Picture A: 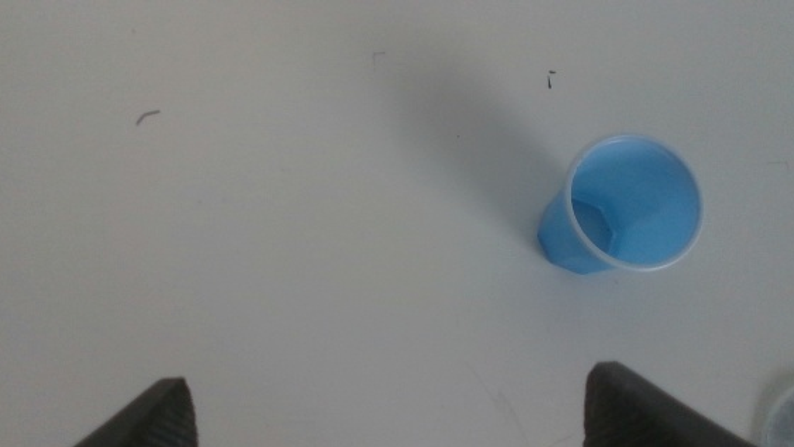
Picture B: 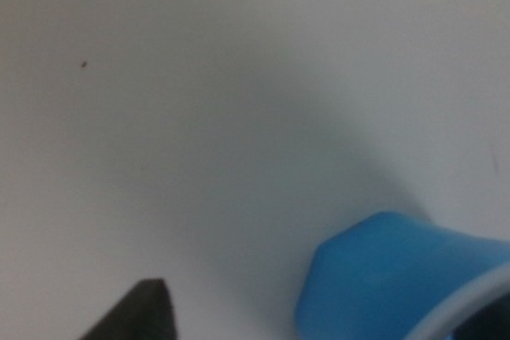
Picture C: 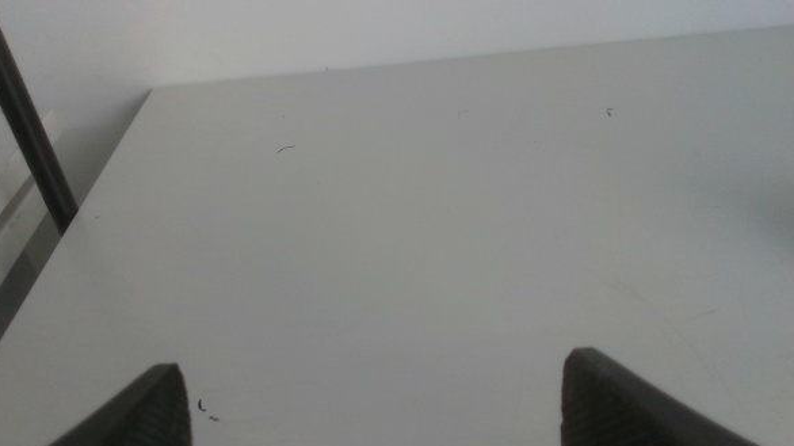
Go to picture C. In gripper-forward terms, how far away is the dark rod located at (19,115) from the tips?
About 31.1 cm.
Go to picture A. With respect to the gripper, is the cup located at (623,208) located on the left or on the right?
Right.
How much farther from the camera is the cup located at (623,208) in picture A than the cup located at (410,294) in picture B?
24.0 cm.
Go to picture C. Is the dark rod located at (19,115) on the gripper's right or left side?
Left.
